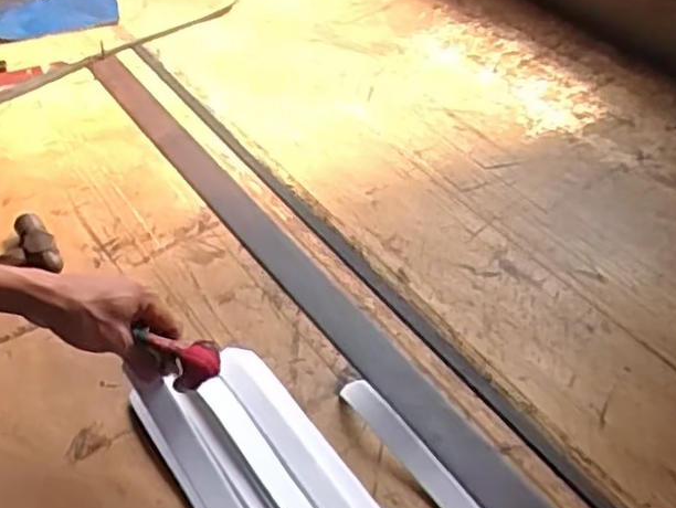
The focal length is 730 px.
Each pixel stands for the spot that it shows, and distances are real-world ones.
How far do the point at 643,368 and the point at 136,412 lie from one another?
1.574 feet

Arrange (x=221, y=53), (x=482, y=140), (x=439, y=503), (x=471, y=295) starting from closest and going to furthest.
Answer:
(x=439, y=503)
(x=471, y=295)
(x=482, y=140)
(x=221, y=53)

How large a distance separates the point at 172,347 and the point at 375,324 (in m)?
0.25

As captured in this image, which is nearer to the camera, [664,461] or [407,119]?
[664,461]

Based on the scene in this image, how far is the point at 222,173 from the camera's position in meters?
0.93

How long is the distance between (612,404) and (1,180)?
75.4 centimetres

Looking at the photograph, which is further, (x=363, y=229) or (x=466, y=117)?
(x=466, y=117)

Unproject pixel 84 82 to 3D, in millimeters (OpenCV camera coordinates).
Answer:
(-377, -255, 1064)

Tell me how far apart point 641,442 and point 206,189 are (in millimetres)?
549

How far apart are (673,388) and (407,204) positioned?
0.34m

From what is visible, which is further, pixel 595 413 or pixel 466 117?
pixel 466 117

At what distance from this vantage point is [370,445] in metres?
0.66

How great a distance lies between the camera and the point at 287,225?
2.803ft

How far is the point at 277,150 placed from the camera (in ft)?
3.16

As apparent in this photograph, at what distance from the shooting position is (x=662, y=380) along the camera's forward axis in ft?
2.33

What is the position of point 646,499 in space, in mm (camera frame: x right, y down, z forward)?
(255, 203, 633)

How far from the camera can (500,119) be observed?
99.2 cm

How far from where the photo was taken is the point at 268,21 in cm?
117.6

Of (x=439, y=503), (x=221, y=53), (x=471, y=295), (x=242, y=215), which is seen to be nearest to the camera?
(x=439, y=503)

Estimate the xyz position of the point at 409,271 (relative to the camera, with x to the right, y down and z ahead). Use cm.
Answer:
(7.6, 1.8, 80.5)

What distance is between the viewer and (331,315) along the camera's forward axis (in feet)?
2.53

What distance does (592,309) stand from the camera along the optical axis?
770 mm

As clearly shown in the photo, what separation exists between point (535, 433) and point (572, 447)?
0.03 metres
